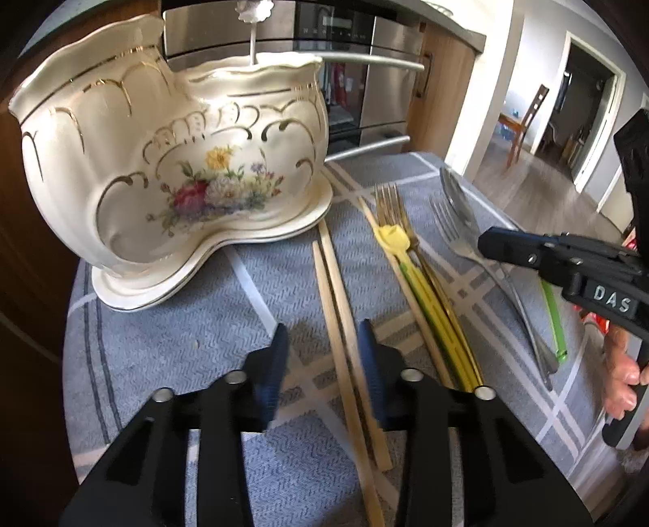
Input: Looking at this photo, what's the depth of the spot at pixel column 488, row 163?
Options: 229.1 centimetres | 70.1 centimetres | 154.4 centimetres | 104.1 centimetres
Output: 154.4 centimetres
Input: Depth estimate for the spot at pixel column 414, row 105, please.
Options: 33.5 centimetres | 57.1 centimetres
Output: 57.1 centimetres
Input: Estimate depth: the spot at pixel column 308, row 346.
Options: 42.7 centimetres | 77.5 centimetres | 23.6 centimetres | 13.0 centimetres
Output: 13.0 centimetres
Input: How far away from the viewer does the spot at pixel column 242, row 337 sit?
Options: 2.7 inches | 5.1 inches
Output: 5.1 inches
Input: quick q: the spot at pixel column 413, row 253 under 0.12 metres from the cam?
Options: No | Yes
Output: No
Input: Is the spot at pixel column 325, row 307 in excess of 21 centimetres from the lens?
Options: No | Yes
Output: No
